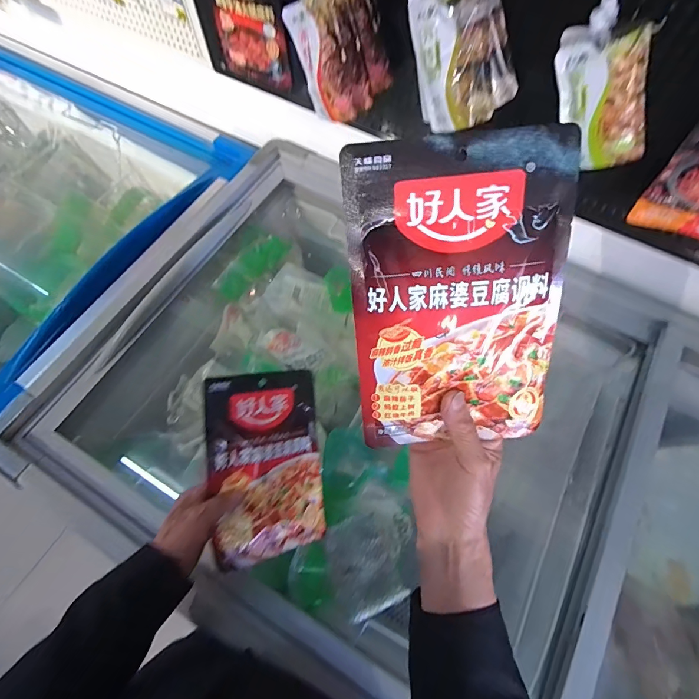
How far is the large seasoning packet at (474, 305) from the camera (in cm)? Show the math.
Edges: (482, 130), (482, 439)
True span ≈ 23.9 cm
Apparent span = 439 - 130 = 309 px
Focal length ≈ 390 px
Depth = focal length × true span / apparent span = 390 × 23.9 / 309 = 30.2 cm
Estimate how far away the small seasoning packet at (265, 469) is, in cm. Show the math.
Edges: (254, 373), (269, 559)
True span ≈ 25.4 cm
Apparent span = √((269 - 254)² + (559 - 373)²) = 187 px
Depth = focal length × true span / apparent span = 390 × 25.4 / 187 = 53.0 cm
